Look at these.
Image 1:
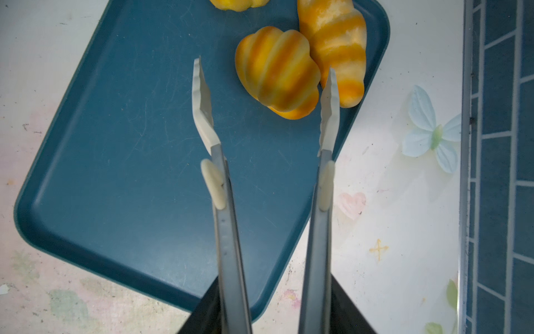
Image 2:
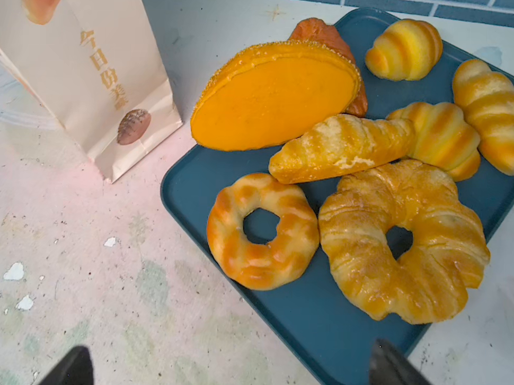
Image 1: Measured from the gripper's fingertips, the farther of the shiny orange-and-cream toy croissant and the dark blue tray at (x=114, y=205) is the dark blue tray.
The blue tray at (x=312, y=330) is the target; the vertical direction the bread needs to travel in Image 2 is down.
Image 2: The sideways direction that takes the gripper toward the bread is right.
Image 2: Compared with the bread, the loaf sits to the left in the photo.
